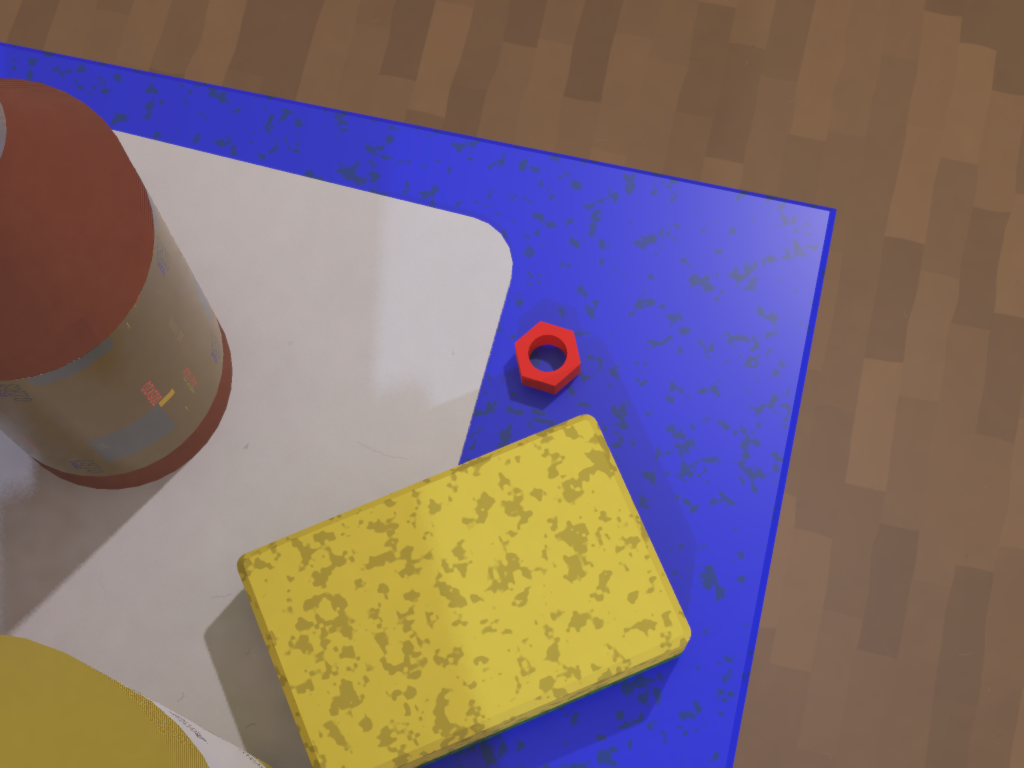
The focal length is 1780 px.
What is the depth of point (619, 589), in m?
0.436
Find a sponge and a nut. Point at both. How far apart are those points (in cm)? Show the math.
Sponge: pixel (464, 603), depth ≈ 43.6 cm
Nut: pixel (556, 339), depth ≈ 47.8 cm
Difference in the image plane ≈ 7.0 cm
Depth difference = 47.8 − 43.6 = 4.2 cm
Straight-line distance = √(difference in the image plane² + depth difference²) = √(7.0² + 4.2²) = 8.2 cm
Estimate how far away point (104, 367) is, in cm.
38.9
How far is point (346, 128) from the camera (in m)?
0.503
